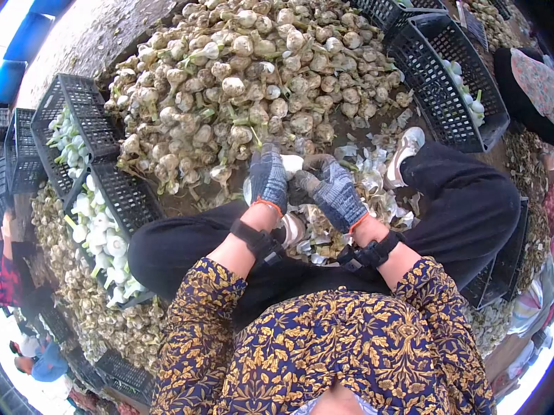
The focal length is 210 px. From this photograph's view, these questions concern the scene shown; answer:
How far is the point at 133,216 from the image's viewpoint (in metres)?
0.540

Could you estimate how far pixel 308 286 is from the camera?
14.44 inches

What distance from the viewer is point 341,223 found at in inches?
11.28

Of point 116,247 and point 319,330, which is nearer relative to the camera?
point 319,330

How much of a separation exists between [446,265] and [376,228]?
0.506ft

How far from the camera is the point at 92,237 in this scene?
47.4 centimetres

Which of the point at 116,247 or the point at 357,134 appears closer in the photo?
the point at 116,247

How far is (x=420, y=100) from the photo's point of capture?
0.542 meters

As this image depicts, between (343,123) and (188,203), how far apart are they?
0.564m

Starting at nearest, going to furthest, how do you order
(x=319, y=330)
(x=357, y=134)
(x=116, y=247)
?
(x=319, y=330), (x=116, y=247), (x=357, y=134)

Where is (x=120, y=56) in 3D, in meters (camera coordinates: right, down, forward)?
(-0.635, -0.634, 0.529)

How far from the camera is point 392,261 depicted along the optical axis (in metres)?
0.262

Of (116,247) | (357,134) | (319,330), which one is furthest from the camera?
(357,134)

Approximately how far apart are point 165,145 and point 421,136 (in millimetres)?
823

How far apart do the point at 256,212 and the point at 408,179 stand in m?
0.441

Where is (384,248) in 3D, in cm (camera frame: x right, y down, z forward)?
(15.0, 5.7, 26.5)

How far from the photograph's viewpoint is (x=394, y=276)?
0.260m

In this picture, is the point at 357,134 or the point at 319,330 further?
the point at 357,134

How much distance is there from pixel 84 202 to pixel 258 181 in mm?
602

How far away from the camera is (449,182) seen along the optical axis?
0.314m

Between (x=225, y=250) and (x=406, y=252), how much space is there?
0.257 m

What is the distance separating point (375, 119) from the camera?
0.586 meters

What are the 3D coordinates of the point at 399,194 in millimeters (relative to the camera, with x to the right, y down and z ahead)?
(426, -44, 652)
